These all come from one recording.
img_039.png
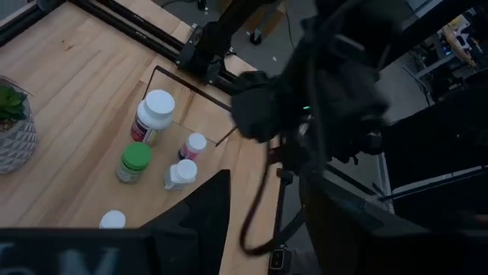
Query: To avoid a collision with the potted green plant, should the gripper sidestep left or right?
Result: Right.
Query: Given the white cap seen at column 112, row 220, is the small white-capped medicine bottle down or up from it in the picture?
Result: Up.
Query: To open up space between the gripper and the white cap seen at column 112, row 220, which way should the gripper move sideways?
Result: Right.
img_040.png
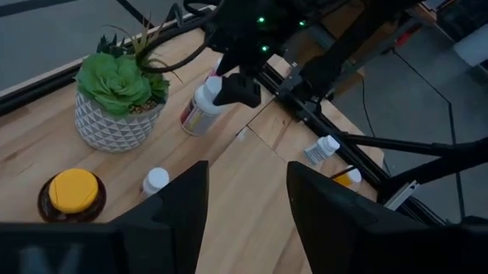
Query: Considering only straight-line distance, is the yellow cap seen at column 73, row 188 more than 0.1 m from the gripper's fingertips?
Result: Yes.
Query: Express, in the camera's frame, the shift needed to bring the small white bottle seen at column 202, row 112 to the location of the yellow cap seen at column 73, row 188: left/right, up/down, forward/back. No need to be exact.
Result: Left: 0.12 m, down: 0.10 m, back: 0.22 m.
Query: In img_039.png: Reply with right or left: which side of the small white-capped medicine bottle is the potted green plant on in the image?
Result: Left.
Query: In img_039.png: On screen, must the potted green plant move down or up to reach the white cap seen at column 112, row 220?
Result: Down.
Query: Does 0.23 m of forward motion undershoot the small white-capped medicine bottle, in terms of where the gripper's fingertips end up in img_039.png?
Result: Yes.
